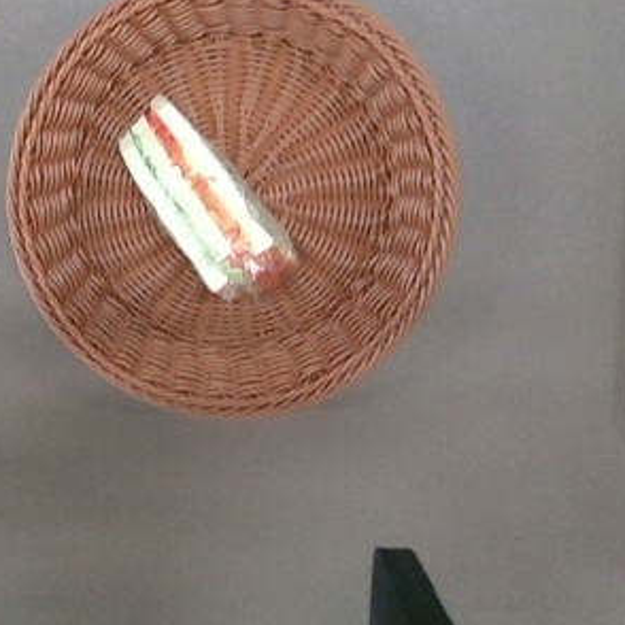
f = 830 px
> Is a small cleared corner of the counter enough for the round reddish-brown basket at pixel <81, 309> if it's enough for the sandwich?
No.
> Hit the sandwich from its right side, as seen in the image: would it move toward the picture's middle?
No.
